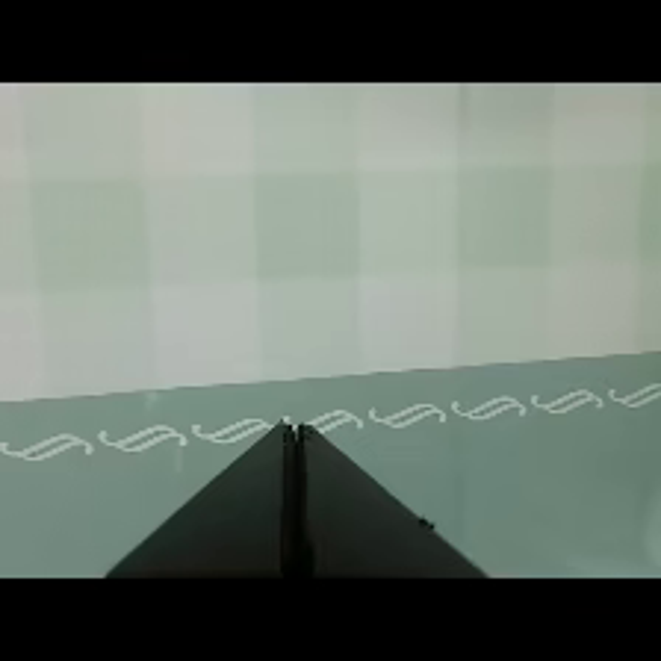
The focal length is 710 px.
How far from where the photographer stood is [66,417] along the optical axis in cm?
26.1

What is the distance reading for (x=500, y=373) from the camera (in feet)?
0.940

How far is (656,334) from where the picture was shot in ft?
0.969

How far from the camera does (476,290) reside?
0.918ft

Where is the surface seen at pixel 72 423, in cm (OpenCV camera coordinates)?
(-8.7, 3.0, 26.2)

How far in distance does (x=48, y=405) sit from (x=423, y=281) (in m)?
0.148

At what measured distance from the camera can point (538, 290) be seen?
284mm

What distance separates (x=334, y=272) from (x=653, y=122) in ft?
0.463

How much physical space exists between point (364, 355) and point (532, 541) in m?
0.111

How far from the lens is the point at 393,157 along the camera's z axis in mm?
266

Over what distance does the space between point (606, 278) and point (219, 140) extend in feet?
0.536

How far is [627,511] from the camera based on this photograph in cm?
30.6

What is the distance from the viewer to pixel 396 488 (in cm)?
28.7

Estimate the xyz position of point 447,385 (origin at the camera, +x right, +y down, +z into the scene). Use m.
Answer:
(0.056, 0.017, 0.284)

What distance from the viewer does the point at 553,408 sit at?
11.54 inches

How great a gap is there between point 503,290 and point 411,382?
51mm

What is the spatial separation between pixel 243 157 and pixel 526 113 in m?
0.110

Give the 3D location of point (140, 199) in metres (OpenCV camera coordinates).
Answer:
(-0.060, -0.051, 0.254)
